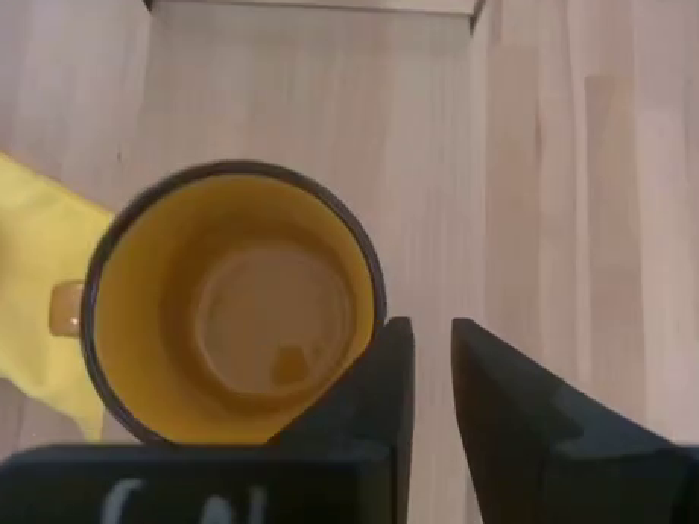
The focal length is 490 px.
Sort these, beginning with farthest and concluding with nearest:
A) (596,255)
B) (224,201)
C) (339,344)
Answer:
(596,255), (339,344), (224,201)

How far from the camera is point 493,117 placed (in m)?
0.448

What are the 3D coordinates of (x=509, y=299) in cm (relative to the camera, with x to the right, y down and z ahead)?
(13.9, 3.3, 41.9)

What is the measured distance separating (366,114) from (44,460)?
0.280m

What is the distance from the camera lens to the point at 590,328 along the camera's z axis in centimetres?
41.5

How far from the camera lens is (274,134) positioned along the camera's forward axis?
0.958 feet

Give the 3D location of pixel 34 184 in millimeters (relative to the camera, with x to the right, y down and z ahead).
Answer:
(-271, -67, 437)

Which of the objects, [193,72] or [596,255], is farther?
[596,255]

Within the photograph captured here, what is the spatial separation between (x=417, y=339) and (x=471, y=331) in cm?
18.0

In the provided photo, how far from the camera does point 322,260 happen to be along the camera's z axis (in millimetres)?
260

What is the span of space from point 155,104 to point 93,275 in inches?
5.96

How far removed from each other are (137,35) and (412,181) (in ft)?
1.097

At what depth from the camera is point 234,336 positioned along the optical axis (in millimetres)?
262

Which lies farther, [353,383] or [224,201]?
[224,201]

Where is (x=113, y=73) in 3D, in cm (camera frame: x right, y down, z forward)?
(-21.4, -17.1, 45.8)

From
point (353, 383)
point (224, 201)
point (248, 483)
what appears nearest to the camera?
point (248, 483)

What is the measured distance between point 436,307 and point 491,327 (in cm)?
16.2

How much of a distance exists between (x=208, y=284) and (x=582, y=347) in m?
0.319

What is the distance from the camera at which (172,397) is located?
0.214 metres

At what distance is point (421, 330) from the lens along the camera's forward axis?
0.893 ft

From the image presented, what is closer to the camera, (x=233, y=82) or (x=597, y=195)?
(x=233, y=82)

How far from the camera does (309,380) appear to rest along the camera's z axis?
26.0 cm

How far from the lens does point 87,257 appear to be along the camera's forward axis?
426mm
